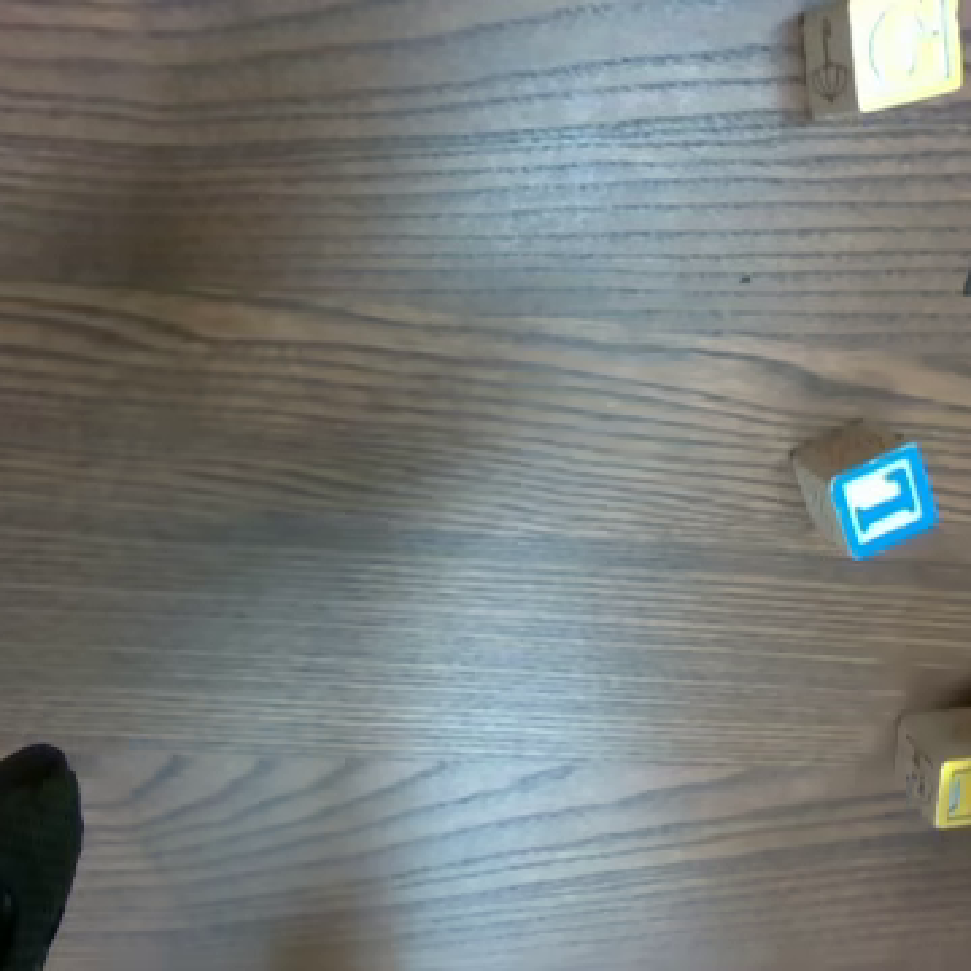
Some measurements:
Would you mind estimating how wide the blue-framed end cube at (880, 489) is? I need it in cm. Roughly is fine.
3 cm

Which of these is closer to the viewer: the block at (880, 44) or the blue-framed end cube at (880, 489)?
the block

